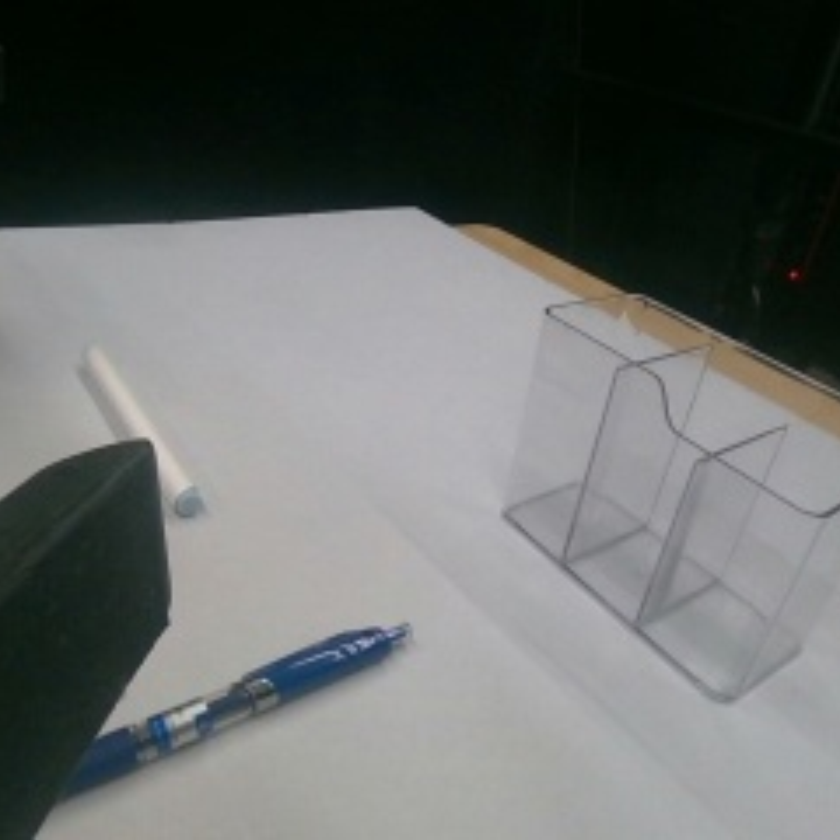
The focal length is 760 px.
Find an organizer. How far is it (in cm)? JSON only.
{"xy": [694, 463], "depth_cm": 25.2}
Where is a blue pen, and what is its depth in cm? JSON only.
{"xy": [309, 670], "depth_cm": 24.7}
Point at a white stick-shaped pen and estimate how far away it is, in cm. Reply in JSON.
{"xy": [127, 421], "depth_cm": 35.4}
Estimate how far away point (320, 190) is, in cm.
119.7
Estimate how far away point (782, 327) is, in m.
2.091
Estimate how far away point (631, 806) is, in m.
0.229
